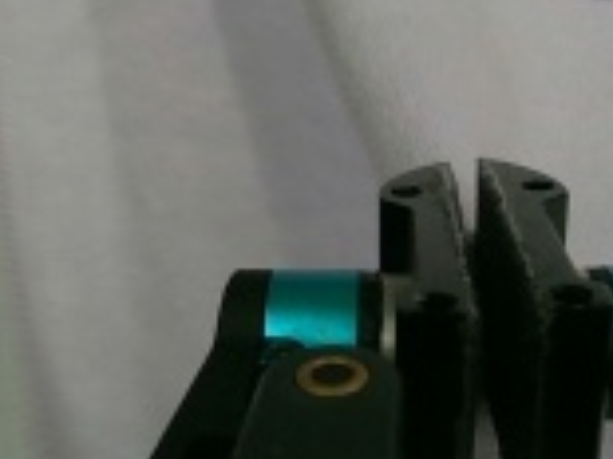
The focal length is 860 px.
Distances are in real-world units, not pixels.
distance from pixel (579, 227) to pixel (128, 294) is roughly 90 millimetres
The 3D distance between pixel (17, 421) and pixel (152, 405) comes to 24 millimetres.
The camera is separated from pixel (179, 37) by 208 millimetres.
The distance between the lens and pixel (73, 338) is 168 millimetres.
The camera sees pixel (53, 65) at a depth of 205 millimetres.
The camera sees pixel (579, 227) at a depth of 170 millimetres.
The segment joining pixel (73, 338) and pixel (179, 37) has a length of 79 millimetres.
